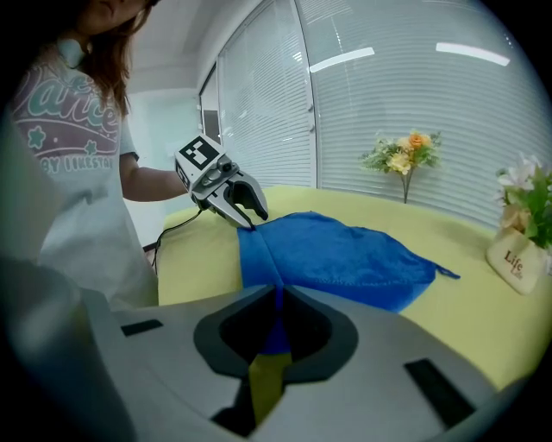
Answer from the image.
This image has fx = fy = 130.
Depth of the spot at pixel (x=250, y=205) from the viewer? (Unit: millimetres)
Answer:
Roughly 275 millimetres.
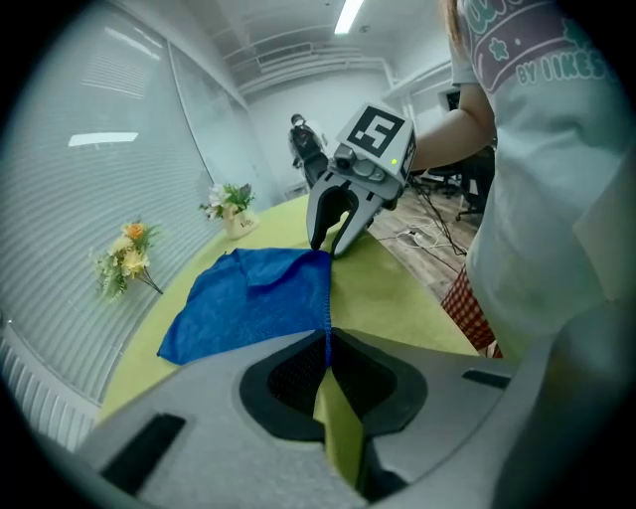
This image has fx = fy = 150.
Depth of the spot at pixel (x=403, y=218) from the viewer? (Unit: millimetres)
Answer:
Roughly 1865 millimetres.
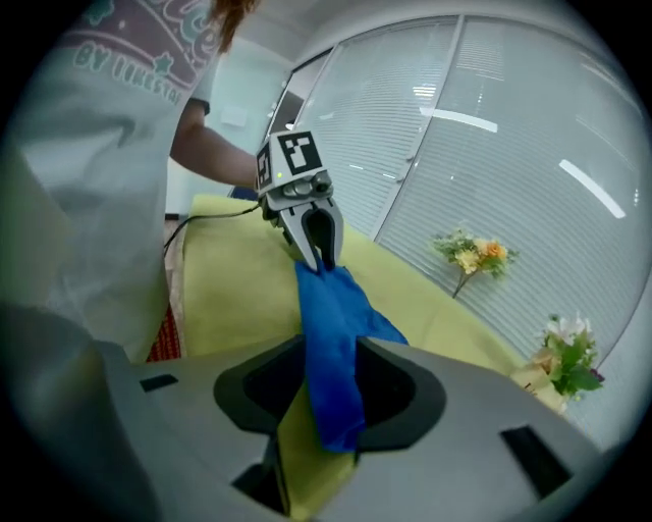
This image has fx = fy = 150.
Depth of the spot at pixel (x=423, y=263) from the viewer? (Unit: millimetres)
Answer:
Roughly 518 millimetres.
